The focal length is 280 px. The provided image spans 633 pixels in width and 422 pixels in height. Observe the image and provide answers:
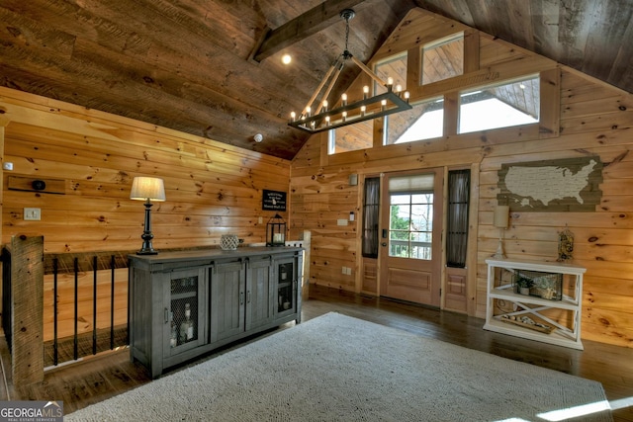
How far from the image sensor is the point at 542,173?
344 cm

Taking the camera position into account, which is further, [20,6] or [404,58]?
[404,58]

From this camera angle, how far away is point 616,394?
2158 mm

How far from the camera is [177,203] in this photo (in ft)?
13.9

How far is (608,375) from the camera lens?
244 cm

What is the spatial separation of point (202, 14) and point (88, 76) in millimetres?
1416

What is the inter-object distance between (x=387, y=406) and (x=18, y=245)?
9.14 feet

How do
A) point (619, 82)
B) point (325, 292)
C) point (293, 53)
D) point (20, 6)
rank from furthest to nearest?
point (325, 292) → point (293, 53) → point (619, 82) → point (20, 6)

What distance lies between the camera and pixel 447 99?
4.21 m

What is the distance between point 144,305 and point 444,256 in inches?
147

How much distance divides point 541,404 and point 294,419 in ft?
5.68

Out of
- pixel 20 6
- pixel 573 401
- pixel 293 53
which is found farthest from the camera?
pixel 293 53

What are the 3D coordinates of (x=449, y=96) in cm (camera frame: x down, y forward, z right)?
(-169, 420, 196)

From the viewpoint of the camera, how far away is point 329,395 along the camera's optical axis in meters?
2.05

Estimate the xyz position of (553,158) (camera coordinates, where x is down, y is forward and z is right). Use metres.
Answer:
(-0.63, 3.40, 2.83)

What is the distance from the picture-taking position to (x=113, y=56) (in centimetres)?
306

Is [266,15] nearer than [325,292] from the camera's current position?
Yes

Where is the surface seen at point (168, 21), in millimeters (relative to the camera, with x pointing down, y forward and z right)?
(-2032, 3043, -1582)

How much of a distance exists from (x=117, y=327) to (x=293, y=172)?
3.92m

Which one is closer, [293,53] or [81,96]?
[81,96]

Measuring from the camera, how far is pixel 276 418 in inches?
71.1

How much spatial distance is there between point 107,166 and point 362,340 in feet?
12.0

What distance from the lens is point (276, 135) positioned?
5.27m
